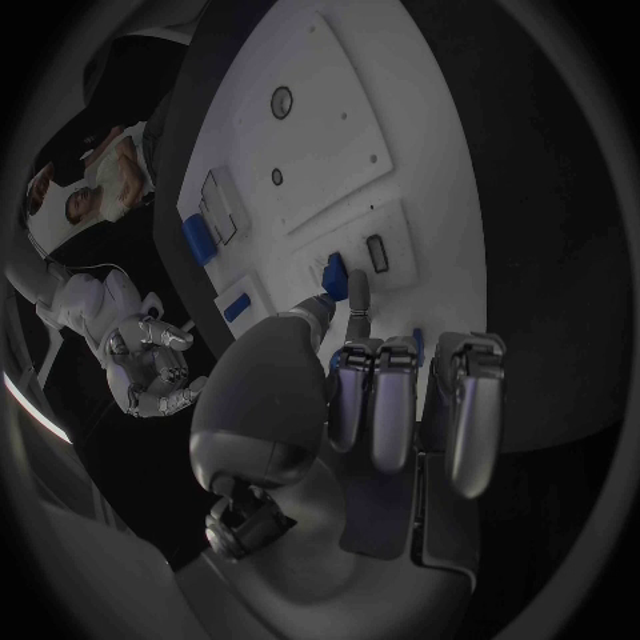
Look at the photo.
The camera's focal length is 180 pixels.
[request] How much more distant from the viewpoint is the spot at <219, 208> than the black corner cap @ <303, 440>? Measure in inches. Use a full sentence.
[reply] I don't see the black corner cap anywhere in the frame.
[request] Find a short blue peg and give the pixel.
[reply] <335, 279>
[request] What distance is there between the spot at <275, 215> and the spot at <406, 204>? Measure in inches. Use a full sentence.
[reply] The Euclidean distance from the spot at <275, 215> to the spot at <406, 204> measures 4.5 inches.
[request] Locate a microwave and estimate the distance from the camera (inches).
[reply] I don't see any microwave in this image.
